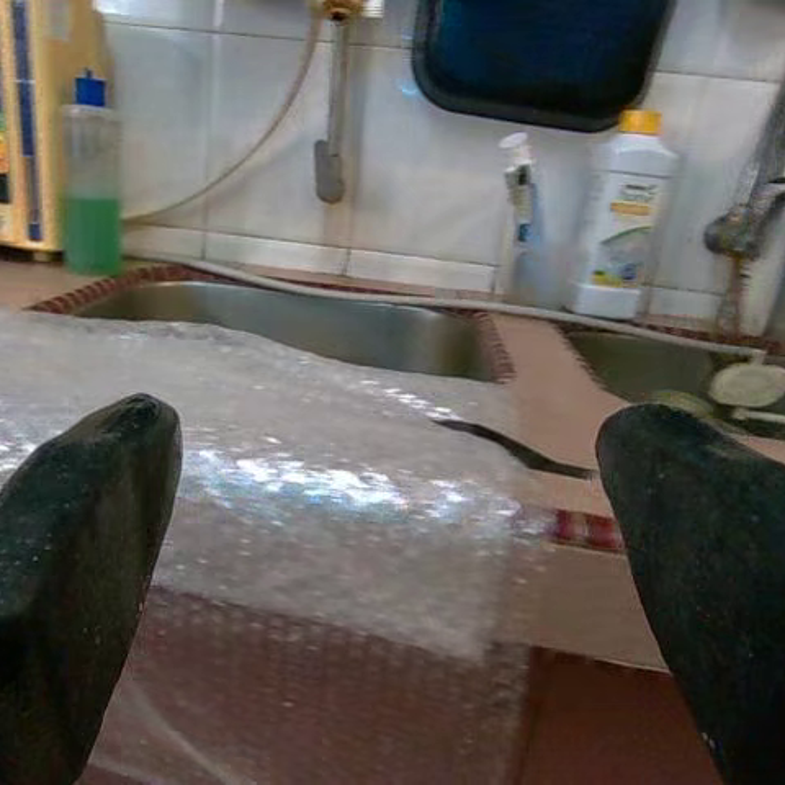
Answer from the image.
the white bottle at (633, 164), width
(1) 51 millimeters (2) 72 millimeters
2

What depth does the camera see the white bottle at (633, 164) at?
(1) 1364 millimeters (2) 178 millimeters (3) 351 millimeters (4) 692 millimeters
4

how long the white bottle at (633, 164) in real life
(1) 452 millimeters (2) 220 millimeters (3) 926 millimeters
2

